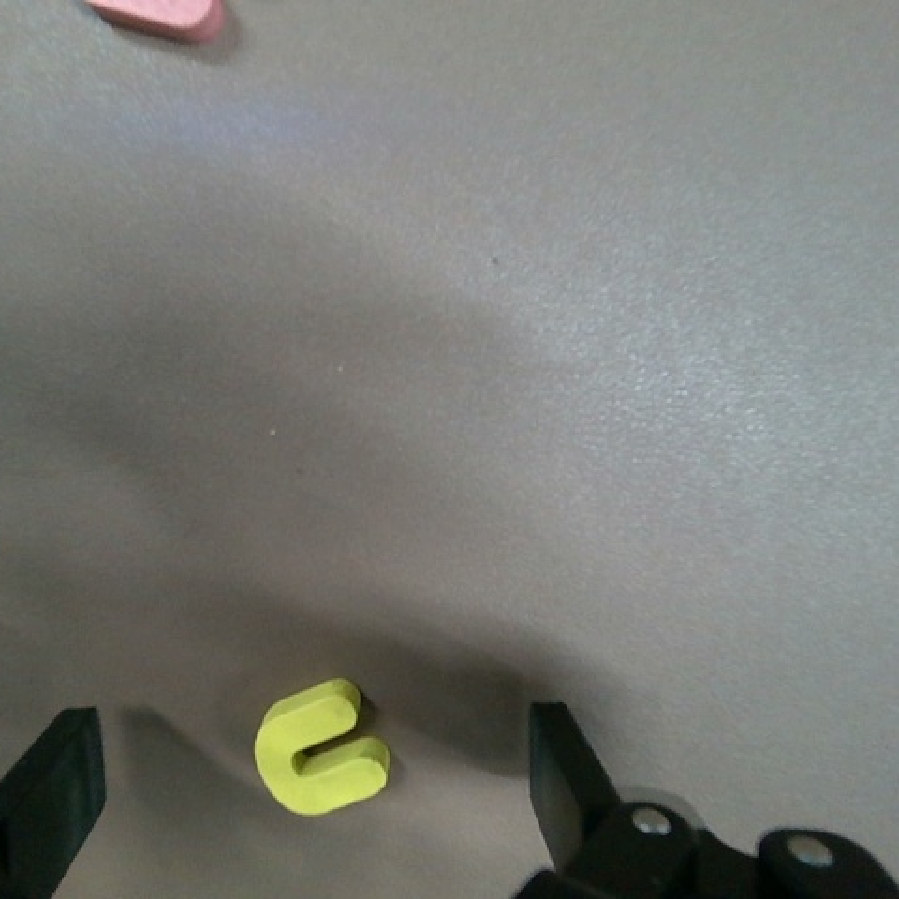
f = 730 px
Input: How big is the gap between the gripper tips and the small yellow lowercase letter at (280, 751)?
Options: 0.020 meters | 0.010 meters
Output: 0.020 meters
